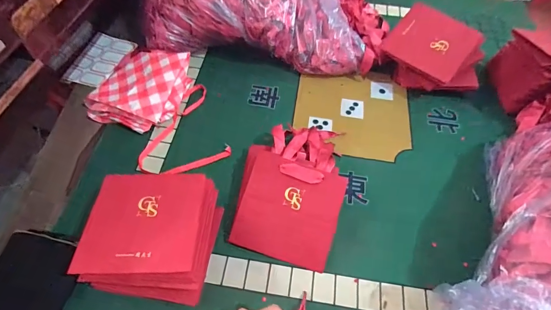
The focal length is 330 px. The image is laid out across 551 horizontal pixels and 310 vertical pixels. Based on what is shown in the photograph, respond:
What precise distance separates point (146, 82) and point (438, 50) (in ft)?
1.74

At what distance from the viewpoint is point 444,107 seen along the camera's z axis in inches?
24.67

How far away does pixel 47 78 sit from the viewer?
50.8cm

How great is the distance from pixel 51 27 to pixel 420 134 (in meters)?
0.61

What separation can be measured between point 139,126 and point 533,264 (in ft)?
1.89

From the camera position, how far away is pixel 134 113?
0.54 meters

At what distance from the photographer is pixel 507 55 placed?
621 mm

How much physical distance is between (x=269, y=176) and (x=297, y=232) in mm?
90

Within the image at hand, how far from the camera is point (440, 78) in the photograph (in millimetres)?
586

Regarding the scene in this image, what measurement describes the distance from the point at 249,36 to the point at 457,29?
388 millimetres

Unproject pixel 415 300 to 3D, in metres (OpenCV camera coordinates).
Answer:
(0.189, 0.196, 0.441)

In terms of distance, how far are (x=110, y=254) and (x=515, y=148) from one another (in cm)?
57.9

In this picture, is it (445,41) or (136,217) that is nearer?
(136,217)

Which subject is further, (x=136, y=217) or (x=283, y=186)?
(x=283, y=186)

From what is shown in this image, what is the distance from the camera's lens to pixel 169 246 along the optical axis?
391 millimetres

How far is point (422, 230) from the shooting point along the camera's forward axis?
0.49 meters

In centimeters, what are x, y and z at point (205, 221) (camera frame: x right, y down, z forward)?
(-9.2, 8.8, 43.2)

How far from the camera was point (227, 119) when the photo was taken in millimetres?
607

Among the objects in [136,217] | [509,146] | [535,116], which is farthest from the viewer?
[535,116]

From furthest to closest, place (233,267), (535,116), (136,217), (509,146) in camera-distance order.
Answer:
(535,116) → (509,146) → (233,267) → (136,217)

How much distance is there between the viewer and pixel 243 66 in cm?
66.8

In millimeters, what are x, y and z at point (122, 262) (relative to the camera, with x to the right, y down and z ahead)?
(-177, 125, 379)

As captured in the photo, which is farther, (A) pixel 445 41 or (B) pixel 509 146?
(A) pixel 445 41
